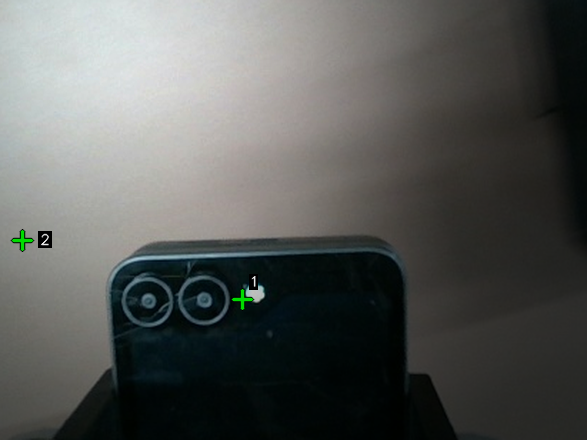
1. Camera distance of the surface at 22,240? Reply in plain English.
I'd estimate 15.7 inches.
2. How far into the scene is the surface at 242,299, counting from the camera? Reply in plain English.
5.6 inches, roughly.
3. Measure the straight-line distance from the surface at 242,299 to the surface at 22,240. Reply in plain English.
About 12.3 inches apart.
